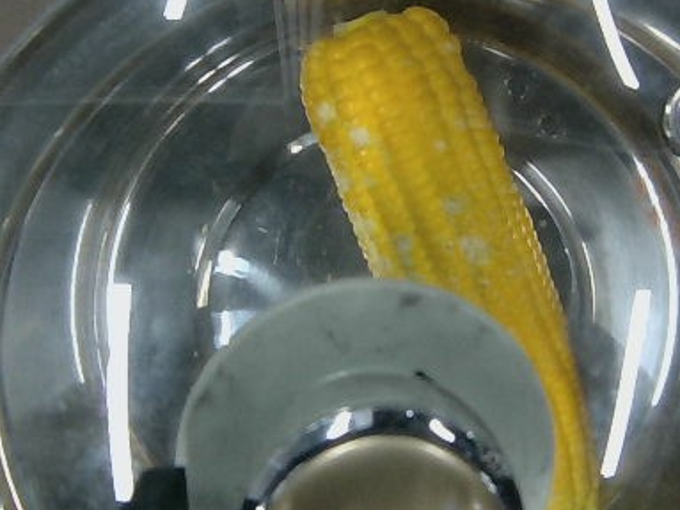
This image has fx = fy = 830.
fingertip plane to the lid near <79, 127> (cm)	5
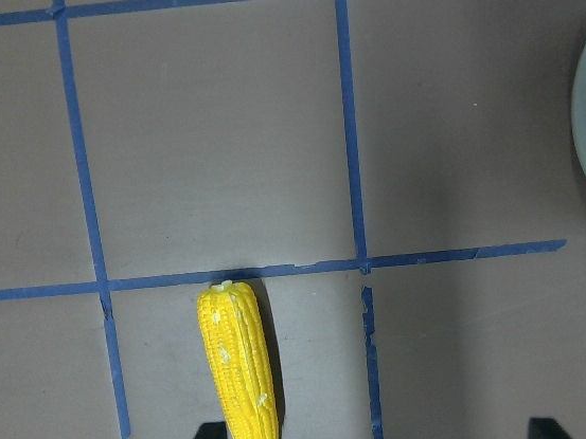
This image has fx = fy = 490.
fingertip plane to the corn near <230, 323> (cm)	25
